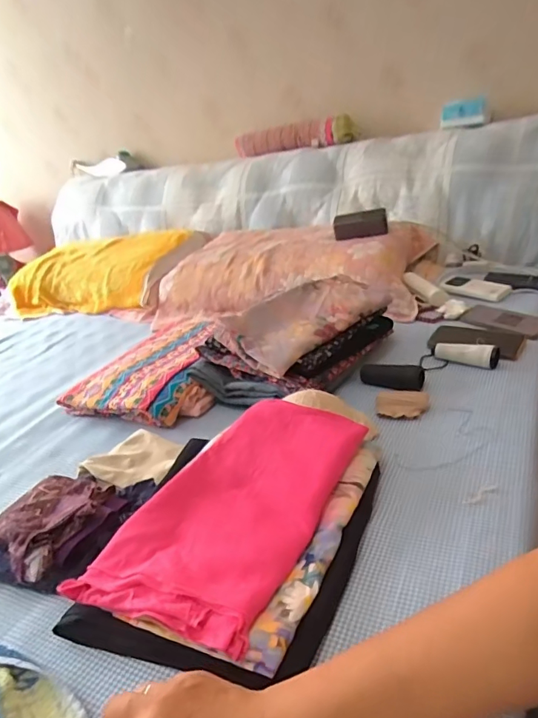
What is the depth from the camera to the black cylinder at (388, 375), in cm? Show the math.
Edge pixels: (359, 375), (425, 378)
True size across the line of sight ≈ 10.9 cm
Size in pixels = sqrt((425 - 359)^2 + (378 - 375)^2) = 66 px
Focal length ≈ 460 px
Distance = focal length * true size / size in pixels = 460 * 10.9 / 66 = 76.0 cm
